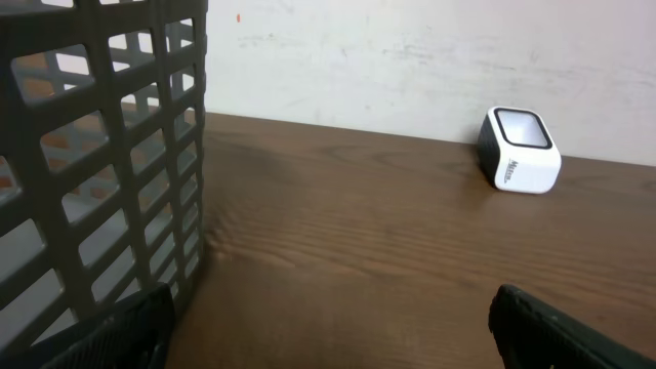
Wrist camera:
Prompt: What translation, sideways and vertical only, points the jaws at the large grey plastic basket @ column 104, row 57?
Response: left: 8.1 cm; up: 6.1 cm

Prompt: After going 2 cm forward, am I still short of the large grey plastic basket @ column 104, row 57? Answer yes or no.
Response: yes

